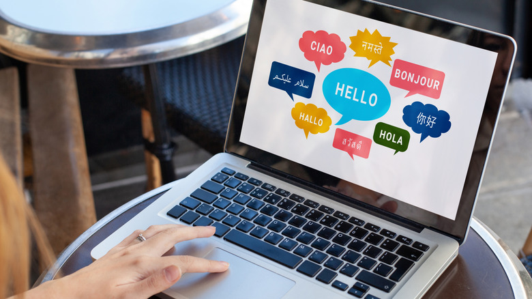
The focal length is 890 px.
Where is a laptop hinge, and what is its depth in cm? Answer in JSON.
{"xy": [339, 197], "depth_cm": 101.8}
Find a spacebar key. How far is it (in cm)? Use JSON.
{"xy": [263, 248], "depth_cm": 94.9}
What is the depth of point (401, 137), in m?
0.97
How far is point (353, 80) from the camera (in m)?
0.99
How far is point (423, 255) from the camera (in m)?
0.93
